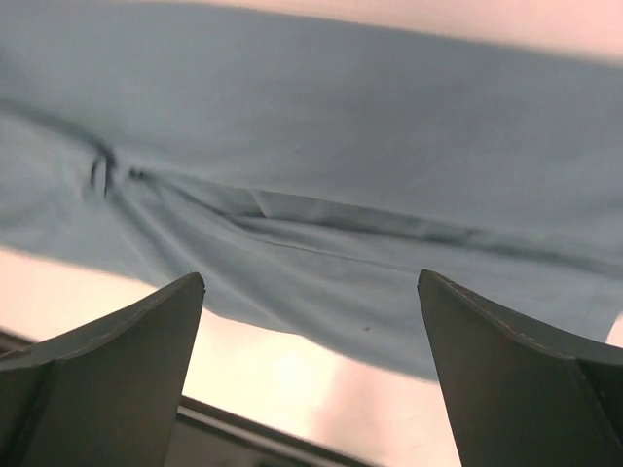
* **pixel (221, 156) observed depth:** 29 cm.
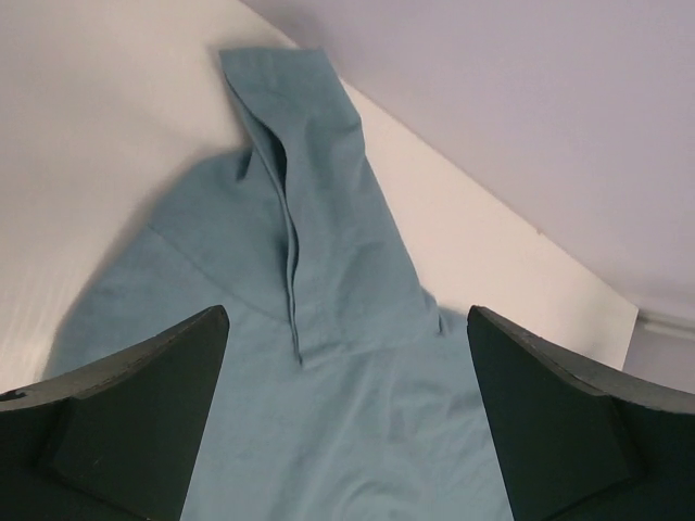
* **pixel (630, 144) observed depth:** 23 cm.
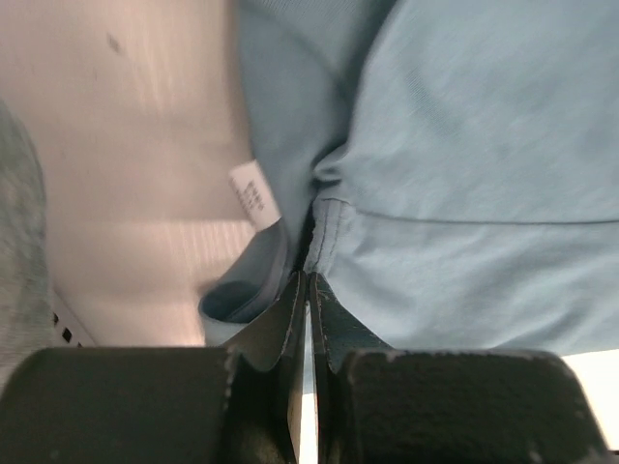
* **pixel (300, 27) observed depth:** 13 cm.
